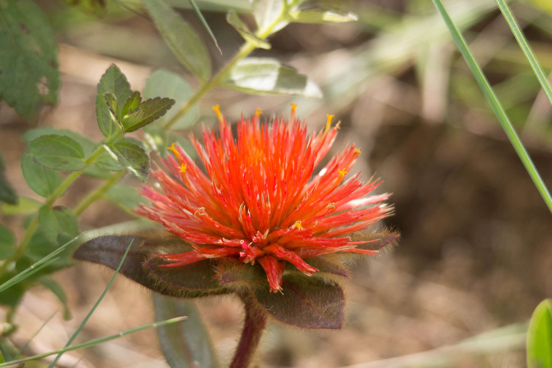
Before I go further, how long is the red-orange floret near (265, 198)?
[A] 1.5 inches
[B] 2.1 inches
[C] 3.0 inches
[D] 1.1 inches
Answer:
A
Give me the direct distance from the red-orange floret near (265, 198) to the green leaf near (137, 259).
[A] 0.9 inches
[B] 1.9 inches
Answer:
A
